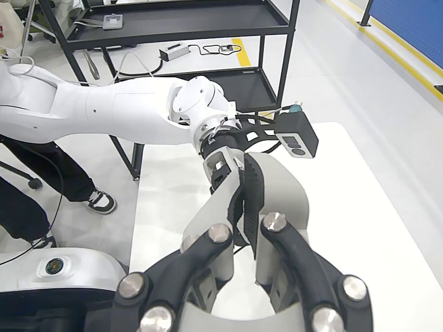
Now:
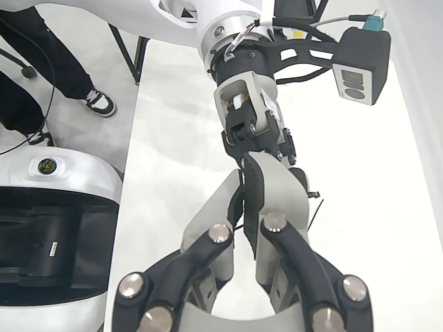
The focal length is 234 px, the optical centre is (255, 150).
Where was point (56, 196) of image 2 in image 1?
[62, 296]
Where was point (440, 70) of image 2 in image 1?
[398, 120]
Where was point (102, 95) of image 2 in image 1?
[103, 194]
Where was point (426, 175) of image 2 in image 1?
[418, 214]
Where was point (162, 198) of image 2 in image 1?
hidden
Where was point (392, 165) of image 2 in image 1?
[364, 204]
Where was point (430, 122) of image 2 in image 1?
[405, 166]
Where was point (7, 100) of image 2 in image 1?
[16, 211]
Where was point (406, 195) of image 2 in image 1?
[385, 229]
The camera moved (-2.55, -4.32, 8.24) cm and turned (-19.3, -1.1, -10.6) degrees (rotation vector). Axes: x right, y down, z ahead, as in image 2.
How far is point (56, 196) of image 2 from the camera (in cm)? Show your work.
Match in image 1: (62, 296)
Lens distortion: too large to triangulate
Depth ~ 53.2 cm
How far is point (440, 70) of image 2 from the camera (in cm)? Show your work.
Match in image 1: (398, 120)
Lens distortion: too large to triangulate
Depth ~ 126.1 cm
